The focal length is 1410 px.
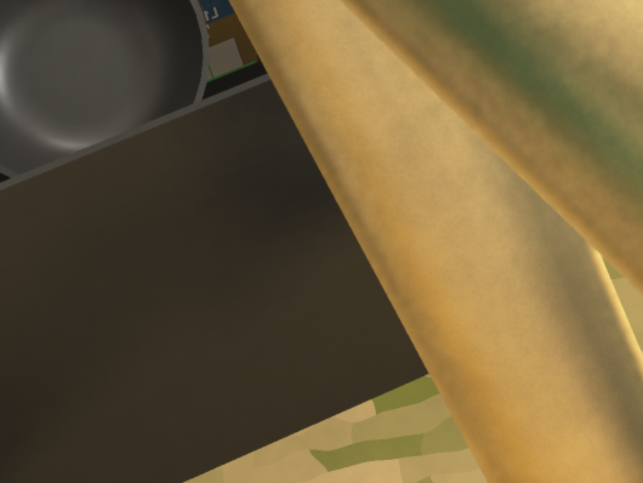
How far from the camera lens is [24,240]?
556 mm

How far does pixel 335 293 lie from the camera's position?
0.647m

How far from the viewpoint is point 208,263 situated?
0.604 meters

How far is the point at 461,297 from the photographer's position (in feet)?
1.353

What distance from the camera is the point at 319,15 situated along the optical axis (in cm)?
35.9

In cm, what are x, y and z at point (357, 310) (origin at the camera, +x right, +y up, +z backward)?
(1.7, -3.2, -66.1)

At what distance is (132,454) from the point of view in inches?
26.32

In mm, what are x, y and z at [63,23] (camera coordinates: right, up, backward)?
(-124, 105, -672)

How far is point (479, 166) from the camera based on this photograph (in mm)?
390

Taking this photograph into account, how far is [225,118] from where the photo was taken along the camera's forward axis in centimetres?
55.4

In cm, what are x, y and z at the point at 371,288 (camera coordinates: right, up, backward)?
(2.3, -2.2, -65.5)

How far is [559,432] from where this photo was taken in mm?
443

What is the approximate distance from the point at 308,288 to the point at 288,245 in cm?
3.1
